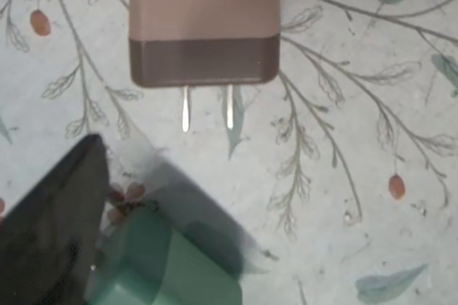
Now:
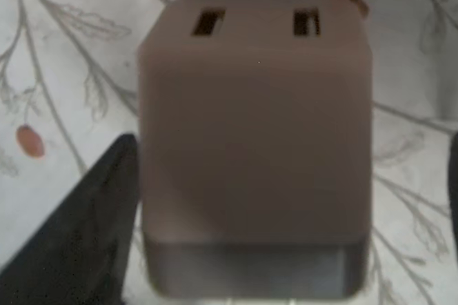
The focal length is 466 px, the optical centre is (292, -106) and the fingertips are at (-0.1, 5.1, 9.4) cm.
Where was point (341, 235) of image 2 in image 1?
[261, 31]
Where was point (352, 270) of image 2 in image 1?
[267, 59]
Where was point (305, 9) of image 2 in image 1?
out of view
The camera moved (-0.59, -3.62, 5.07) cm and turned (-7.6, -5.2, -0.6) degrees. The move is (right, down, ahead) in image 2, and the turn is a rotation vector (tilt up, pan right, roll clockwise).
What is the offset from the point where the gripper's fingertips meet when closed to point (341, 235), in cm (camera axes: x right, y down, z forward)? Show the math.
Same point in image 1: (261, 31)
Lens distortion: small
Without the rotation = (261, 31) rotated by (7.6, 5.2, 0.6) degrees = (303, -34)
Disparity in y = -34 - 235 = -269 px
Pixels from centre = -34 - (-106) = 72 px
Depth = (focal length · move down - pixels from centre · move ahead) / disparity = (466 · (-3.62) - 72 · 5.07) / (-269) = (-1686.92 - 365.04) / (-269) = -2051.96 / (-269) = 7.6 cm
Right of the camera ≈ 0.8 cm
Down from the camera ≈ 5.2 cm
Offset = (right, down, depth) - fingertips = (0.8, 5.2, 7.6) - (-0.1, 5.1, 9.4) = (0.9, 0.1, -1.8) cm
Between the fingers? yes
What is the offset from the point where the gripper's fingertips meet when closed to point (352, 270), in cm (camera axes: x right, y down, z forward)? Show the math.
Same point in image 1: (267, 59)
Lens distortion: small
Without the rotation = (267, 59) rotated by (7.6, 5.2, 0.6) degrees = (308, -8)
Disparity in y = -8 - 270 = -278 px
Pixels from centre = -8 - (-106) = 98 px
Depth = (focal length · move down - pixels from centre · move ahead) / disparity = (466 · (-3.62) - 98 · 5.07) / (-278) = (-1686.92 - 496.86) / (-278) = -2183.78 / (-278) = 7.9 cm
Right of the camera ≈ 1.0 cm
Down from the camera ≈ 5.9 cm
Offset = (right, down, depth) - fingertips = (1.0, 5.9, 7.9) - (-0.1, 5.1, 9.4) = (1.1, 0.8, -1.5) cm
Between the fingers? yes
